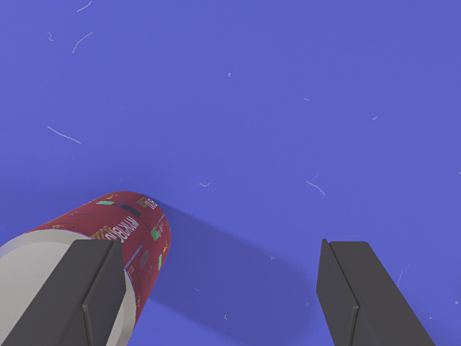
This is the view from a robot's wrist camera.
The separation between the fingertips and the can at (88, 222) measures 7 cm.
Centering the claw on the surface at (148, 280) means moving it 4 cm left and 4 cm down.
To center the surface at (323, 52) on the tool axis, the gripper moves 7 cm right and 6 cm up.
